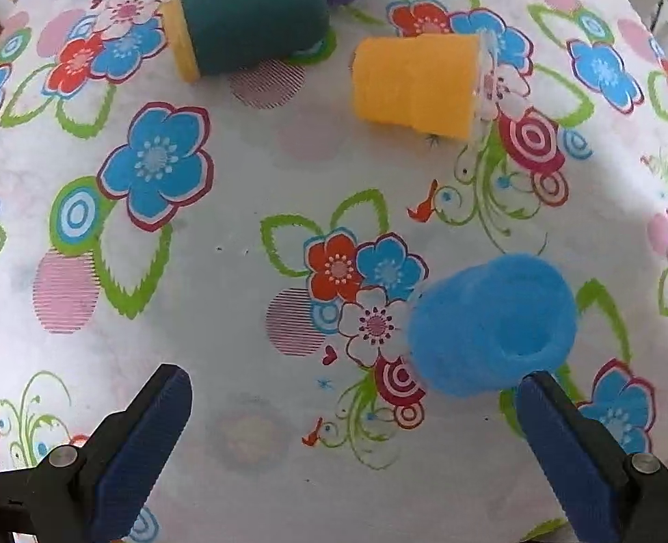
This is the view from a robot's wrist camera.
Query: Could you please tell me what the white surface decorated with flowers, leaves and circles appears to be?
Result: It appears to be a floral-patterned tablecloth.
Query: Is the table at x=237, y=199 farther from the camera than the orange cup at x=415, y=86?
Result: yes
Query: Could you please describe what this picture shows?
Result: A robot gripper is positioned above a white floral-patterned cloth on which several colorful cup-like objects are lying on their sides.
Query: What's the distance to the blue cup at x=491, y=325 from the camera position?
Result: 0.154 metres
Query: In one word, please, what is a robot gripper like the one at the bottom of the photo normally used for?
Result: Grasping
